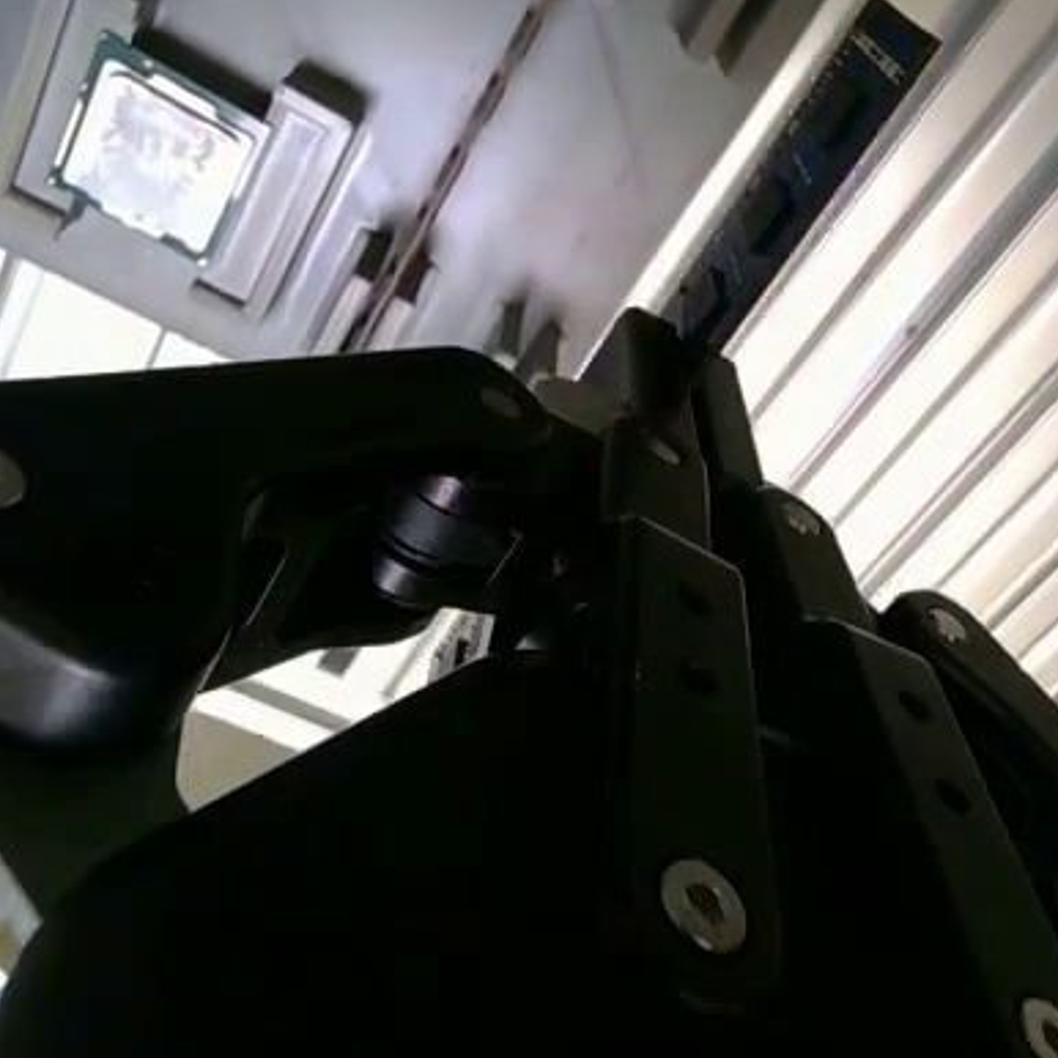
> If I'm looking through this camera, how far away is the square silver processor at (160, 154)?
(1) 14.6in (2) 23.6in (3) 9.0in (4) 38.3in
3
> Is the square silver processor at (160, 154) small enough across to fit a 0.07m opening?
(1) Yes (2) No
1
